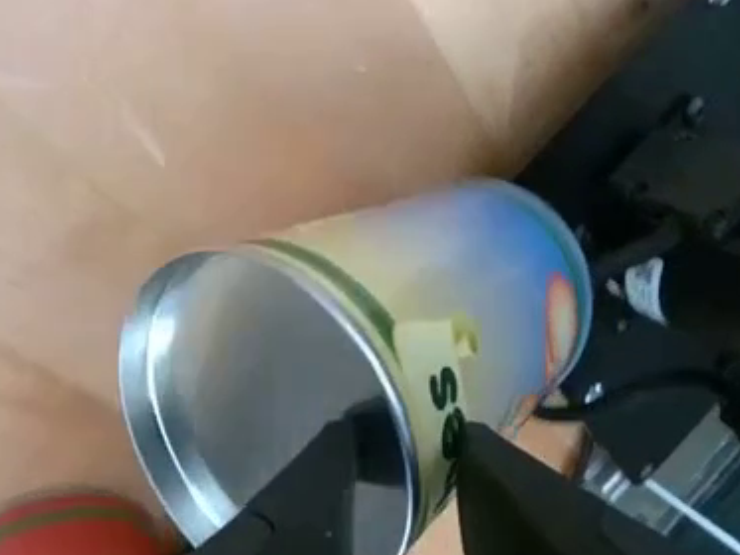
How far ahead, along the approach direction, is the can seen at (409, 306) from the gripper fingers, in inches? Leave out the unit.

0.2

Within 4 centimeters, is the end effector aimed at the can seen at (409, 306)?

yep

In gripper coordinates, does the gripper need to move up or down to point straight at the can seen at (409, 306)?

up

